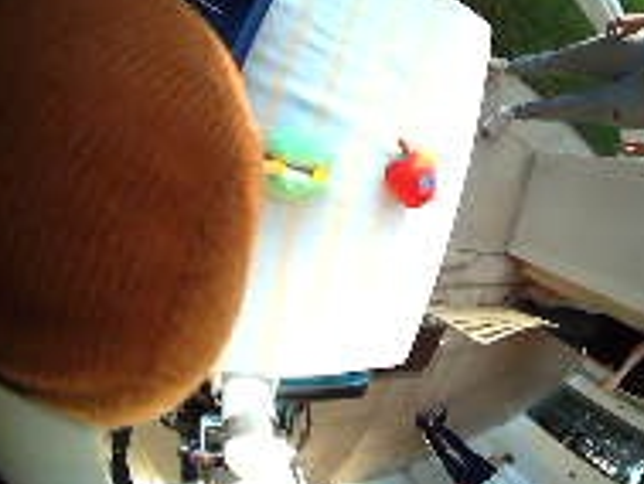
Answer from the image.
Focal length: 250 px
Prompt: between pixel x=298, y=240 and pixel x=420, y=270 which is further from camera
Response: pixel x=420, y=270

Prompt: Does the camera see pixel x=451, y=390 from a shorter distance than pixel x=563, y=325? True or false?
Response: false

Prompt: Ranking pixel x=407, y=345 and pixel x=342, y=161 by distance from the camera, which comes out farther?
Response: pixel x=407, y=345

Prompt: what depth is pixel x=369, y=1 at
In centimeters, please.
Response: roughly 26.1cm

